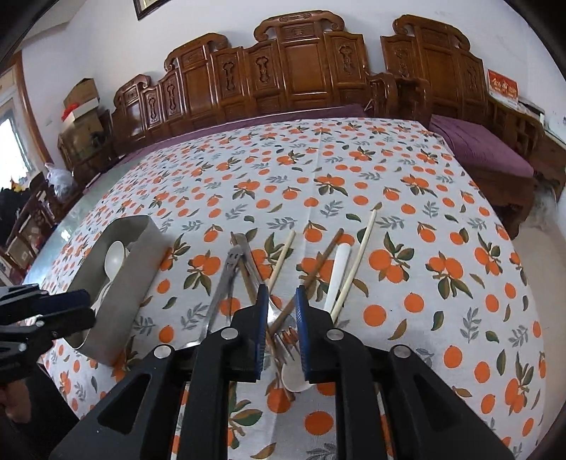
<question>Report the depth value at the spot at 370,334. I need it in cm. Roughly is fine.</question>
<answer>16 cm</answer>
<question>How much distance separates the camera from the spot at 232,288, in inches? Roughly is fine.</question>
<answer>9 in</answer>
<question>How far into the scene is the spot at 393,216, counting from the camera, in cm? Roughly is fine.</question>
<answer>25 cm</answer>
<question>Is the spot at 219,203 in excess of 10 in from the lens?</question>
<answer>yep</answer>
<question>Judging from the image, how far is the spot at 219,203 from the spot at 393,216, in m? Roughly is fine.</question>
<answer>0.26 m</answer>
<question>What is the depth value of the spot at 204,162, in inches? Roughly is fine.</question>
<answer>19 in</answer>
